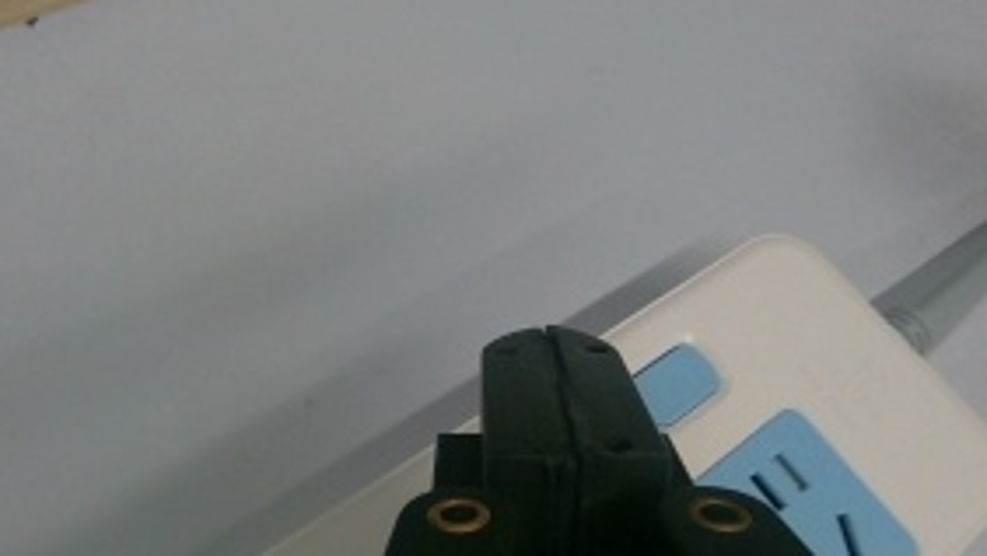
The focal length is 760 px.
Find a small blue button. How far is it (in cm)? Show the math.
Pixel: (680, 382)
Edges: (660, 357), (693, 406)
Size in pixels = sqrt((693 - 660)^2 + (406 - 357)^2) = 59 px
Real size: about 1.1 cm
Depth = focal length * real size / size in pixels = 760 * 1.1 / 59 = 14.2 cm
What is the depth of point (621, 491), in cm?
7.9
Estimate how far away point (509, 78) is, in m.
0.210
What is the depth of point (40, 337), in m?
0.158
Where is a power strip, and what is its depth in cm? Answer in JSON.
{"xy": [810, 417], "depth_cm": 14.3}
